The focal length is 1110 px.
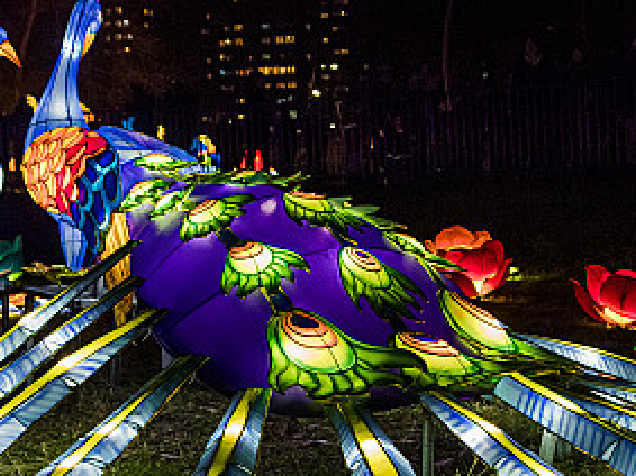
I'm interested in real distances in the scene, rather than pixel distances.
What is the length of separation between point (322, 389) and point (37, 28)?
1984cm

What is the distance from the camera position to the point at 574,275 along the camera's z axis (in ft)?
34.5

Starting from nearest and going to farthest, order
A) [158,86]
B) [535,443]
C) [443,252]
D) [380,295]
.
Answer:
[380,295]
[535,443]
[443,252]
[158,86]

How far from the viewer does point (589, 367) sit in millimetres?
4236

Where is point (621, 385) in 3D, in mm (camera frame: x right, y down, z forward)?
(1078, 524, 3958)

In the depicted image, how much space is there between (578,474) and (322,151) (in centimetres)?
1120

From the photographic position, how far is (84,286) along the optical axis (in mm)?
4496

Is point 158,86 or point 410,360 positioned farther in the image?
point 158,86

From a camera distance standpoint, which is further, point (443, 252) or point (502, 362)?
point (443, 252)

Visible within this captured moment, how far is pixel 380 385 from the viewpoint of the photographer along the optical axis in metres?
3.63

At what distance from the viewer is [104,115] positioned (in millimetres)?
16547

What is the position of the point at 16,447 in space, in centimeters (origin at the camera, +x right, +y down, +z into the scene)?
(-141, 98, 512)

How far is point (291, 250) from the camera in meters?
4.18

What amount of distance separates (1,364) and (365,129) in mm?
10876

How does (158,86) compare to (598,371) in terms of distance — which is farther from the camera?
(158,86)

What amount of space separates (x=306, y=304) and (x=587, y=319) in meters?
4.65

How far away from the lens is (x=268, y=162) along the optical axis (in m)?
15.6

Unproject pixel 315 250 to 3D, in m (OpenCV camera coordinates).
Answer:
(-0.01, 0.05, 4.19)

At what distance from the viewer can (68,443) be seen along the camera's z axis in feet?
17.2

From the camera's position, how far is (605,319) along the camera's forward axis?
6.89 m

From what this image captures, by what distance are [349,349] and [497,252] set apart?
15.5 ft

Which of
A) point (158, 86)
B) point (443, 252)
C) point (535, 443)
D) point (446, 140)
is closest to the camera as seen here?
point (535, 443)

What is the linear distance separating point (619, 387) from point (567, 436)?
514mm
